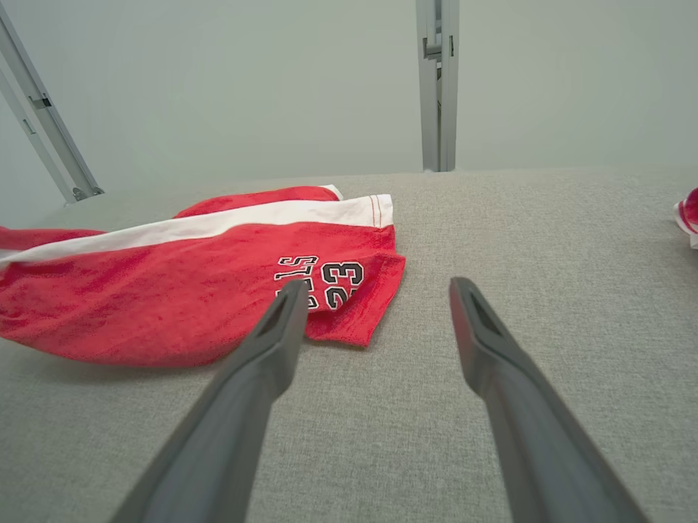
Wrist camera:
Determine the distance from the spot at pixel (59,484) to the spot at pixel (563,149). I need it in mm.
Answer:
The spot at pixel (563,149) lies at a distance from the spot at pixel (59,484) of about 870 mm.
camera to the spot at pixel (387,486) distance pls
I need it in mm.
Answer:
Seen from the camera, the spot at pixel (387,486) lies at a depth of 176 mm.
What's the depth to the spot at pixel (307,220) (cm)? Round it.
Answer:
The estimated depth of the spot at pixel (307,220) from the camera is 29 cm.
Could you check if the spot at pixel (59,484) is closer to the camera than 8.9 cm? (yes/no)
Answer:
No.
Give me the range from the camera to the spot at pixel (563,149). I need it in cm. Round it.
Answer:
The spot at pixel (563,149) sits 71 cm from the camera.
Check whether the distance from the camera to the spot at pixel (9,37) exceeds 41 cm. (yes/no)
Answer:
Yes.
